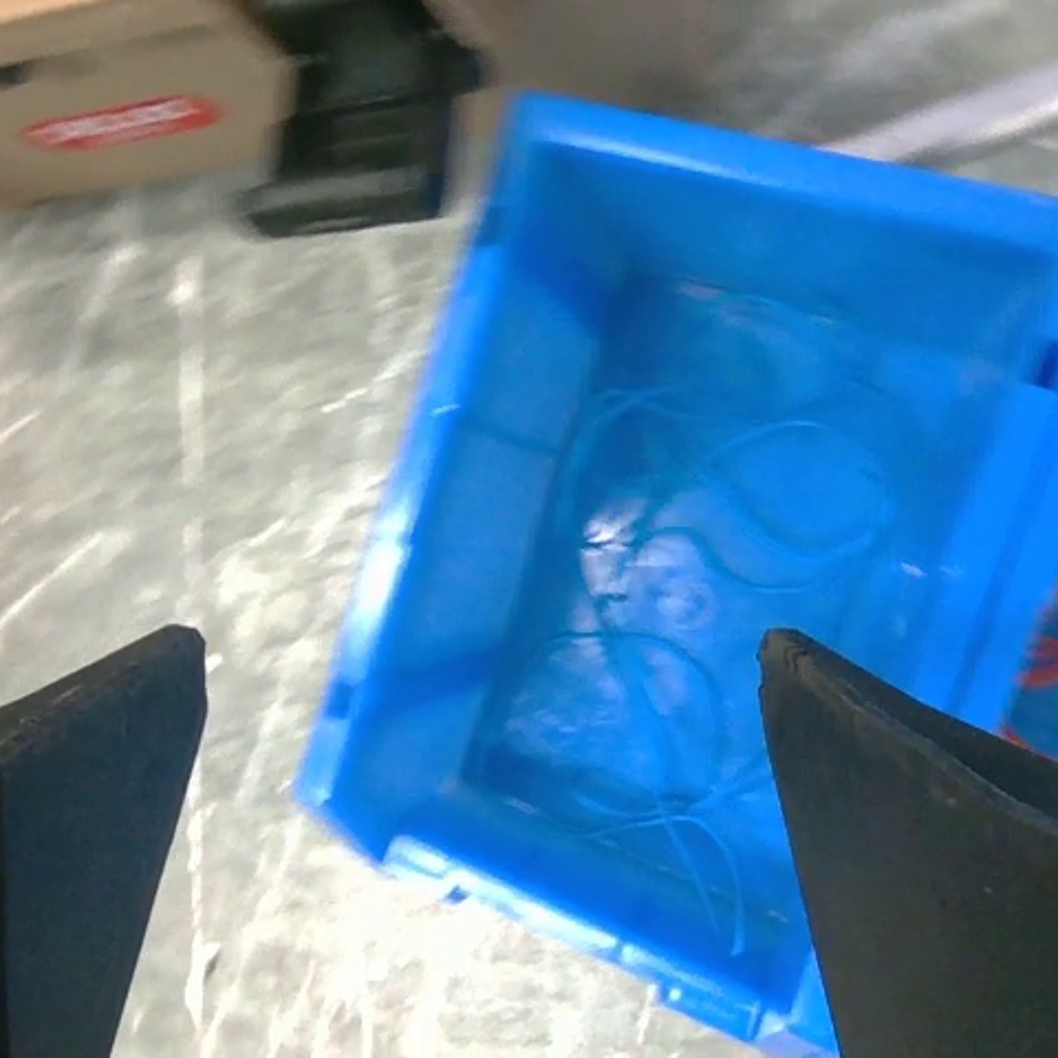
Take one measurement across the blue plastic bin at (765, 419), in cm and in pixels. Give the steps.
True size ≈ 23.8 cm
Edges: (585, 948), (852, 159)
Size in pixels = √((852 − 585)² + (948 − 159)²) = 833 px
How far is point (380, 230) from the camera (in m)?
0.389
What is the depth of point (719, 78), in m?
0.349
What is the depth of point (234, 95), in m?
0.328
